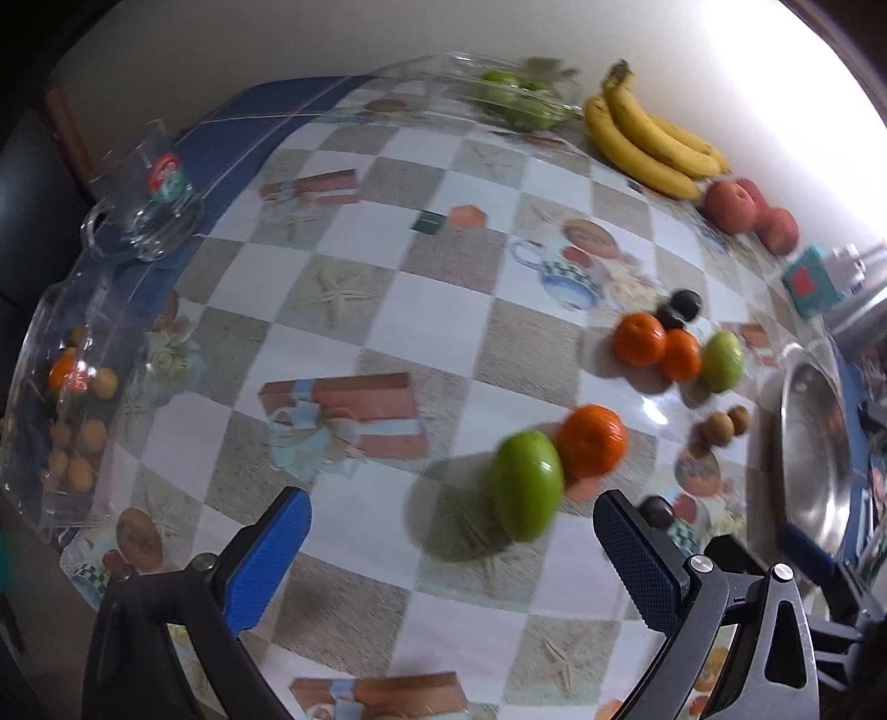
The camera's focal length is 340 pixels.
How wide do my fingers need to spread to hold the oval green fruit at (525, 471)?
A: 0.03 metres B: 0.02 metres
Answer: A
